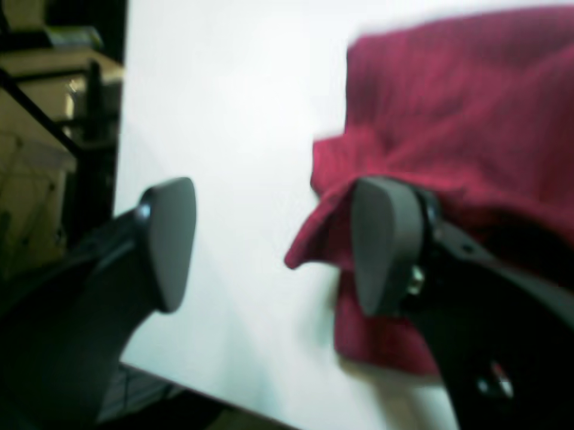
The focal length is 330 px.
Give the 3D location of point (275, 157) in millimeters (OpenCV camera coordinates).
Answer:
(-7, -36, 204)

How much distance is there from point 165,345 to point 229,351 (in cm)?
6.0

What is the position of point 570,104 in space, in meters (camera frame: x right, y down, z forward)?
(0.111, -0.043, 0.129)

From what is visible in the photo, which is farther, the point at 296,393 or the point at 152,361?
the point at 152,361

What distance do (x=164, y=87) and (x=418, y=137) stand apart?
20.4cm

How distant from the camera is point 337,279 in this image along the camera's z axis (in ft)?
0.581

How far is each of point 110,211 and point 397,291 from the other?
105.0 cm

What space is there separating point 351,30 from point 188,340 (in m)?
0.225

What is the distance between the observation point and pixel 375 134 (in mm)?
165

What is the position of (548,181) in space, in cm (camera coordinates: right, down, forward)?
(10.8, -1.4, 13.6)

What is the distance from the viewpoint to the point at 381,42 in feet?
0.518

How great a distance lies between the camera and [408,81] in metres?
0.155

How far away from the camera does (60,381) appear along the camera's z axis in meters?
0.063

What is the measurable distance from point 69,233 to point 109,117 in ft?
1.214

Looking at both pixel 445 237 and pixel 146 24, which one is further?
pixel 146 24

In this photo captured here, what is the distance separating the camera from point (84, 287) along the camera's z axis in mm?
67

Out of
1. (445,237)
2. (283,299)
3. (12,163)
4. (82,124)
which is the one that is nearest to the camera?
(445,237)

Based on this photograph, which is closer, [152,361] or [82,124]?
[152,361]

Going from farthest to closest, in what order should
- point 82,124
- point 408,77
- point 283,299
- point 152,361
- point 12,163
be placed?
1. point 12,163
2. point 82,124
3. point 152,361
4. point 283,299
5. point 408,77

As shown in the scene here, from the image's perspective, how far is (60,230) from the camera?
99.9cm

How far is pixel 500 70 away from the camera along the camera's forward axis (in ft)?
0.479

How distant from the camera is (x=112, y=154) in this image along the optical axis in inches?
38.07

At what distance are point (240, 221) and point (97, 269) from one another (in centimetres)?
14.4
